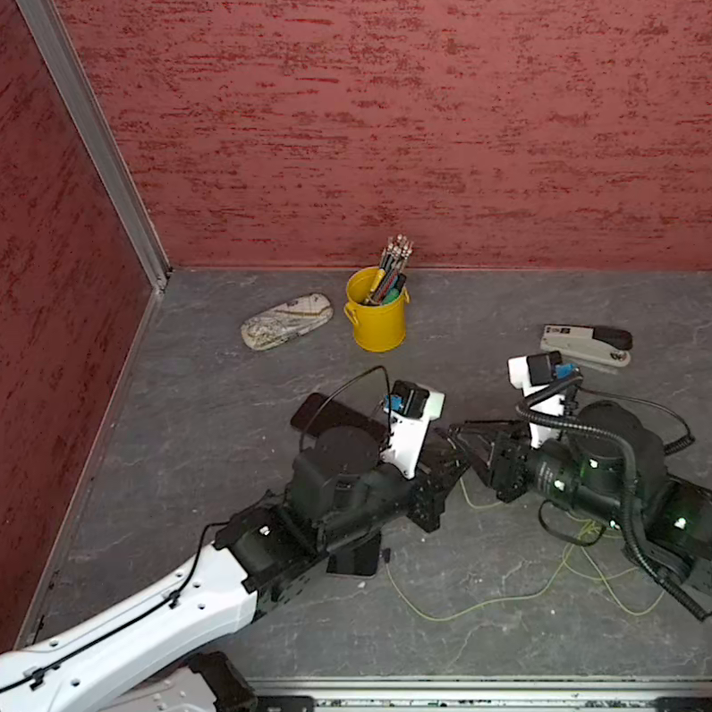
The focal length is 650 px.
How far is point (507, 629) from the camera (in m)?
0.838
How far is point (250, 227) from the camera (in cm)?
119.1
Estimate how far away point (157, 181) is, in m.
1.127
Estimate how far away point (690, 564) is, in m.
0.543
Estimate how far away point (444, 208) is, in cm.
114.8
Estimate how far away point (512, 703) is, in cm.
79.1
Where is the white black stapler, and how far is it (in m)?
(591, 345), 1.089 m
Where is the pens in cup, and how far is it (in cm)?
(388, 290), 104.9 cm
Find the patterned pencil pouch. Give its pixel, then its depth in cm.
(292, 317), 112.2 cm
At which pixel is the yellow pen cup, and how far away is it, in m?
(380, 328), 1.084 m
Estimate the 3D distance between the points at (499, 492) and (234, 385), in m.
0.601
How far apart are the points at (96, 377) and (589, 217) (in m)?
0.890
